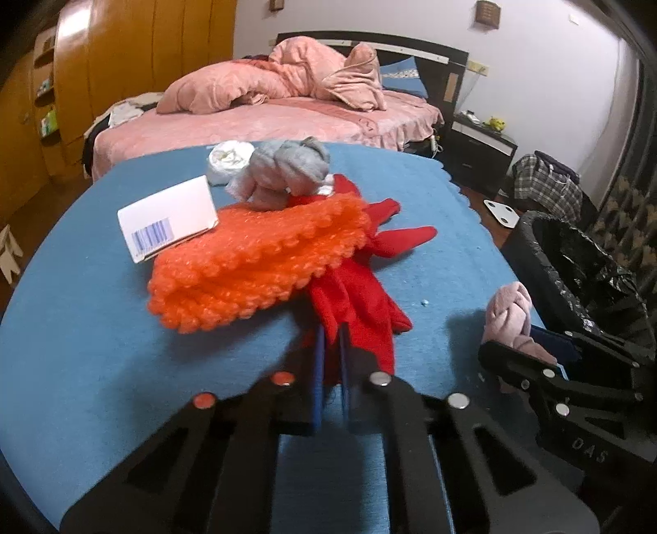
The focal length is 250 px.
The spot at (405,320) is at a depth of 14.9 cm.
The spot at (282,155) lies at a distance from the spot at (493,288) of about 19.8 cm.
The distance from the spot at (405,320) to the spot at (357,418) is 9.3 cm.
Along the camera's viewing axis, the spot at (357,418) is 6.5 cm out.
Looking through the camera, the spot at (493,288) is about 18.8 cm away.
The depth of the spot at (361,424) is 6.5 cm.
